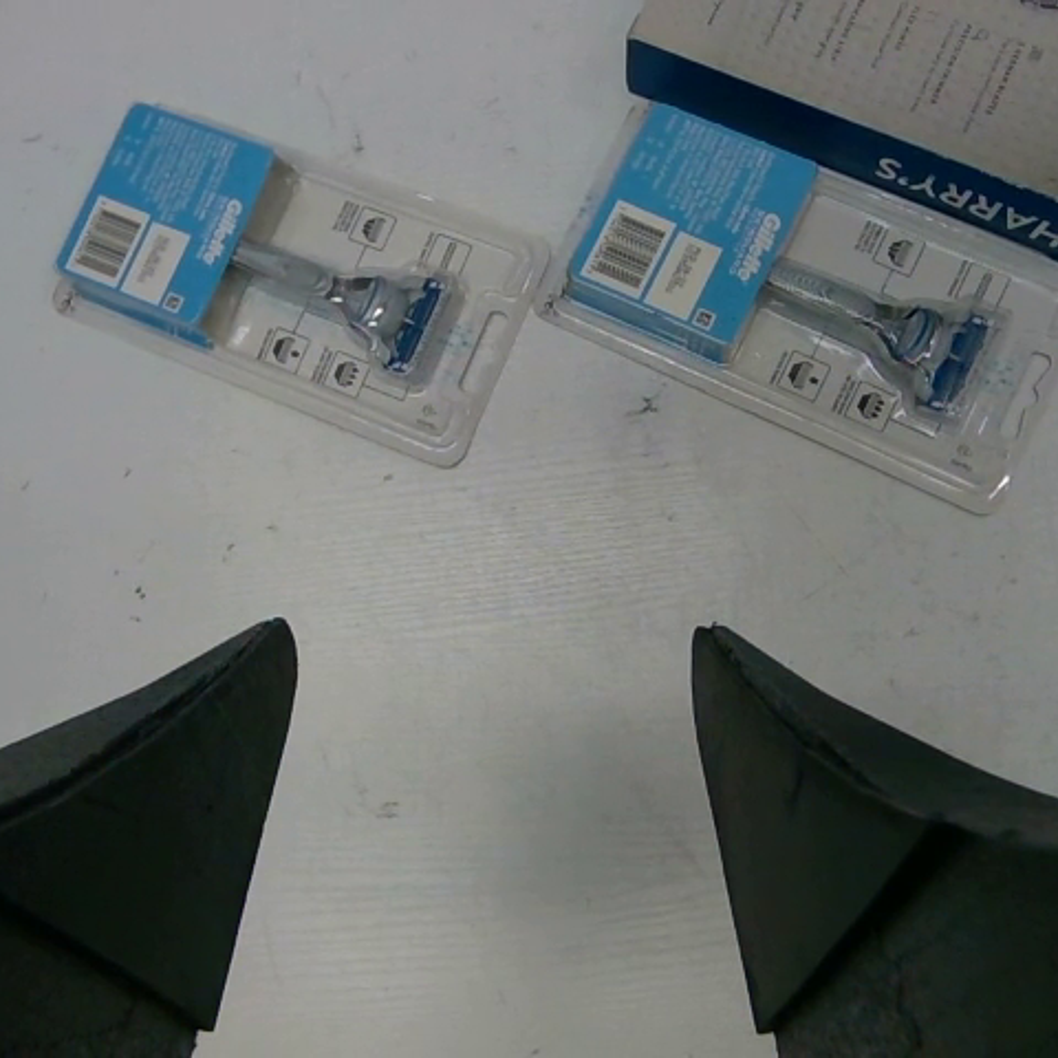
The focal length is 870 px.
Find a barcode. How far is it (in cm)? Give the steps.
Location: (633, 236)
Opposite edges: (610, 285), (646, 212)
Size in pixels = √((646 - 610)² + (285 - 212)²) = 81 px
Real size ≈ 3.2 cm
Distance from the camera = focal length · real size / size in pixels = 870 · 3.2 / 81 = 34.4 cm
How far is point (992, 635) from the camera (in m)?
0.320
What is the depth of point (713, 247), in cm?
32.6
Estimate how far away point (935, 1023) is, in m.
0.066
